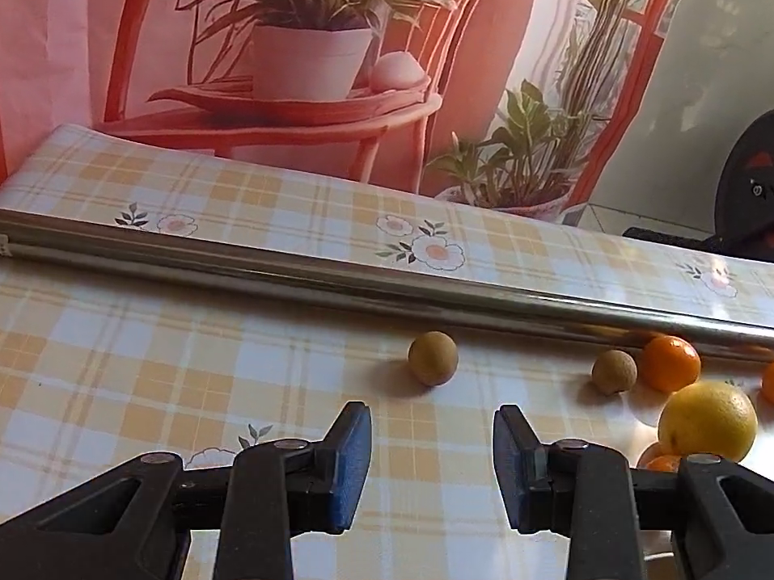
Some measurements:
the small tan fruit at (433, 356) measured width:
2.7 cm
